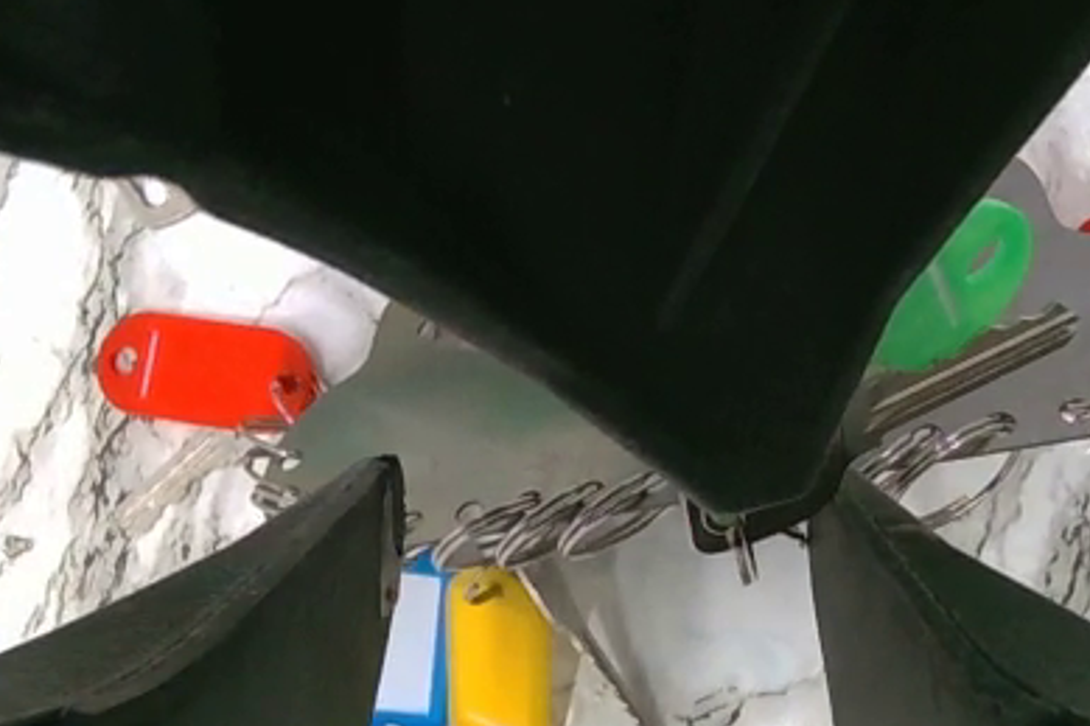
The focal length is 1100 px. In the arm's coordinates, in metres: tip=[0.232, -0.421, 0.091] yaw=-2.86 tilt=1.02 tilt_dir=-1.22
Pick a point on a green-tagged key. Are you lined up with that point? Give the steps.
Green-tagged key: pixel (962, 292)
Going straight down, the gripper lands at: (621, 489)
Gap right in the picture ≈ 0.043 m
Gap up in the picture ≈ 0.020 m
Picture right, in the arm's axes = (cos(yaw), sin(yaw)) = (cos(-2.86), sin(-2.86)) = (-0.961, -0.278)
Picture up, in the arm's axes = (-sin(yaw), cos(yaw)) = (0.278, -0.961)
Move = gap right · picture right + gap up · picture up = 0.043 · (-0.961, -0.278) + 0.020 · (0.278, -0.961) = (-0.036, -0.031) m
New position = tip + move = (0.232, -0.421) + (-0.036, -0.031) = (0.196, -0.452) m
Length of the move = √((-0.036)² + (-0.031)²) = 0.048 m
Lined up (within 0.02 m)? 0.048 ≥ 0.02, so no
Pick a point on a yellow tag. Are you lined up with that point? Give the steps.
Yellow tag: pixel (502, 637)
Going straight down, the gripper lands at: (621, 489)
Gap right in the picture ≈ -0.028 m
Gap up in the picture ≈ -0.027 m
Picture right, in the arm's axes = (cos(yaw), sin(yaw)) = (cos(-2.86), sin(-2.86)) = (-0.961, -0.278)
Picture up, in the arm's axes = (-sin(yaw), cos(yaw)) = (0.278, -0.961)
Move = gap right · picture right + gap up · picture up = -0.028 · (-0.961, -0.278) + (-0.027) · (0.278, -0.961) = (0.019, 0.034) m
New position = tip + move = (0.232, -0.421) + (0.019, 0.034) = (0.251, -0.387) m
Length of the move = √(0.019² + 0.034²) = 0.039 m
Lined up (within 0.02 m)? 0.039 ≥ 0.02, so no
